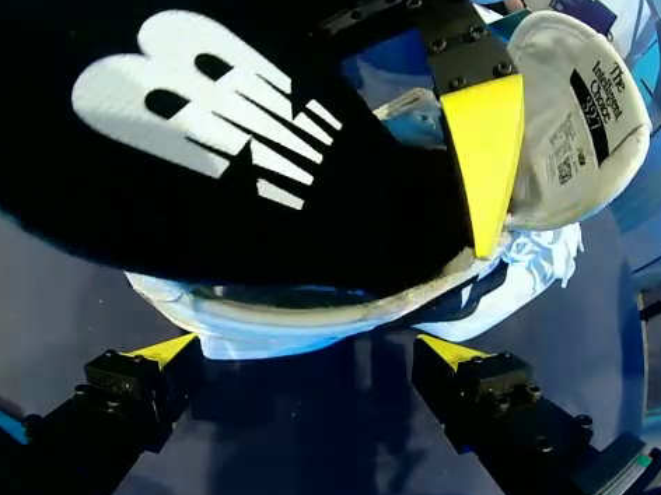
<question>Q: distance between the spot at (196, 343) and the spot at (381, 395)? I need it in m.</question>
<answer>0.115 metres.</answer>
<question>If you stretched a string from the spot at (374, 79) straight to the spot at (266, 424), how long would it be? I need it in m.</question>
<answer>0.316 metres.</answer>
<question>Tell me how far into the scene the spot at (374, 79) sits, measured from the camera. I need it in m.</question>
<answer>0.271 metres.</answer>
<question>Which has the larger depth value, the spot at (196, 343) or the spot at (273, 376)?</question>
<answer>The spot at (273, 376).</answer>
<question>Q: distance between the spot at (165, 421) and the spot at (119, 329)? I need it in m.</question>
<answer>0.123 metres.</answer>
<question>Please report the distance between the lens and the spot at (381, 395). I need it in m.</question>
<answer>0.164 metres.</answer>
<question>In this picture, how far from the camera is the spot at (266, 424)? I need it in m.</question>
<answer>0.150 metres.</answer>
